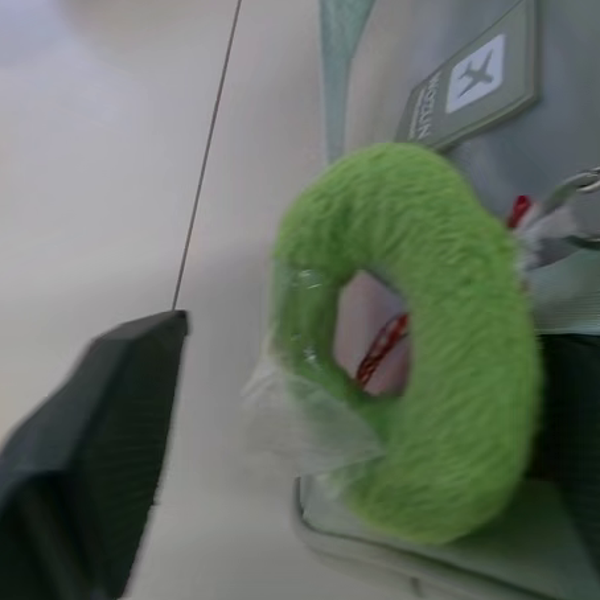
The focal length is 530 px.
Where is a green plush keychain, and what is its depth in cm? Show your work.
Location: (394, 214)
Edges: (332, 168), (498, 512)
Size in pixels = sqrt((498 - 332)^2 + (512 - 168)^2) = 382 px
Physical size ≈ 6.0 cm
Depth = focal length * physical size / size in pixels = 530 * 6.0 / 382 = 8.3 cm
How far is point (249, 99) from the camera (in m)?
0.272
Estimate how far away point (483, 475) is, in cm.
7.4
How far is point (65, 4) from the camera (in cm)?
35.3
